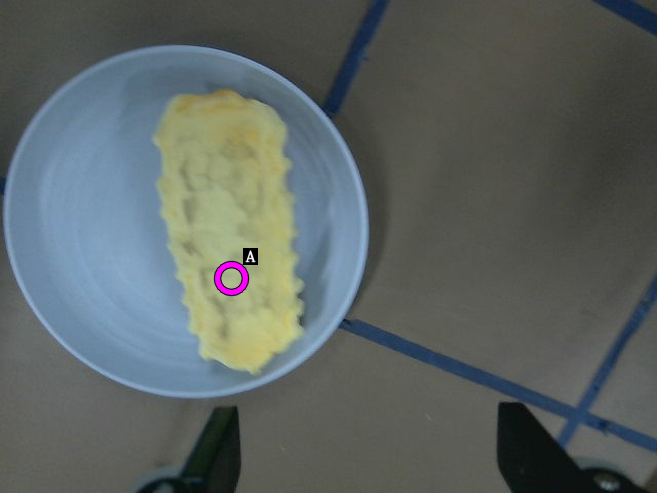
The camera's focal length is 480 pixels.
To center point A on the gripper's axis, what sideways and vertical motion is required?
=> Go 64 mm left and 31 mm up.
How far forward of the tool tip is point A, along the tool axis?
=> 93 mm more.
